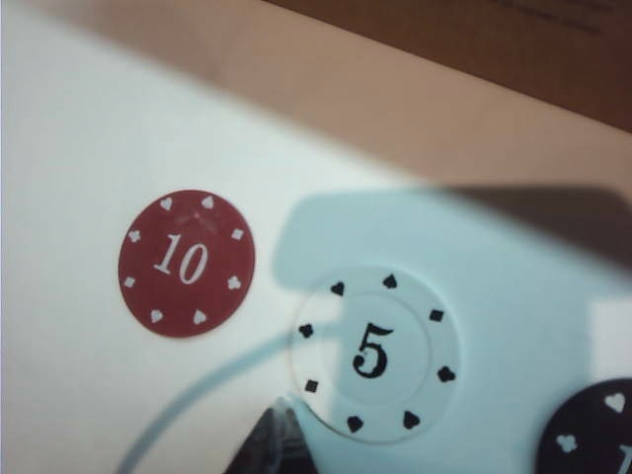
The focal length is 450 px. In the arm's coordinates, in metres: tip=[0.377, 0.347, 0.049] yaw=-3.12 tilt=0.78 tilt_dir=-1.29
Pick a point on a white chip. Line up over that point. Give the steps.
White chip: at (375, 354)
Going straight down, the gripper lands at: (296, 402)
Error right in the image: about 0.018 m
Error up in the image: about 0.012 m
Image right, in the arm's axes = (cos(yaw), sin(yaw)) = (cos(-3.12), sin(-3.12)) = (-1.000, -0.022)
Image up, in the arm's axes = (-sin(yaw), cos(yaw)) = (0.022, -1.000)
Move = error right * image right + error up * image up = 0.018 * (-1.000, -0.022) + 0.012 * (0.022, -1.000) = (-0.018, -0.012) m
Target = tip + move = (0.377, 0.347) + (-0.018, -0.012) = (0.359, 0.335) m
Length of the move = sqrt((-0.018)^2 + (-0.012)^2) = 0.022 m
Already lined up (within 0.02 m)? 0.022 >= 0.02, so no
